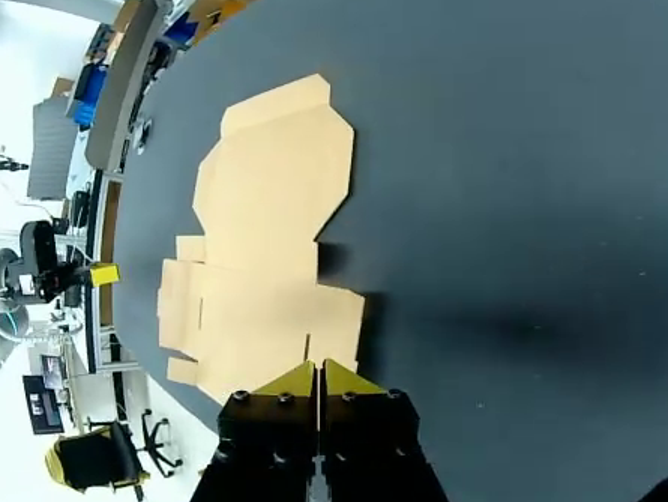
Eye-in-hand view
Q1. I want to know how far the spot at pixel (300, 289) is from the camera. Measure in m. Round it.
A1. 0.30 m.

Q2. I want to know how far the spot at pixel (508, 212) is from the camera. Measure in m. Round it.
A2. 0.19 m.

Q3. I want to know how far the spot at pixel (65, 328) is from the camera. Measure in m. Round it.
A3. 1.40 m.

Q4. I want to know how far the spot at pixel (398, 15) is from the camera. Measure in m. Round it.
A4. 0.25 m.

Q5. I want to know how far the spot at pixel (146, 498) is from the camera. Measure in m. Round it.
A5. 2.62 m.

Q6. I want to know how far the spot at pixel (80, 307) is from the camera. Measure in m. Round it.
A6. 1.16 m.

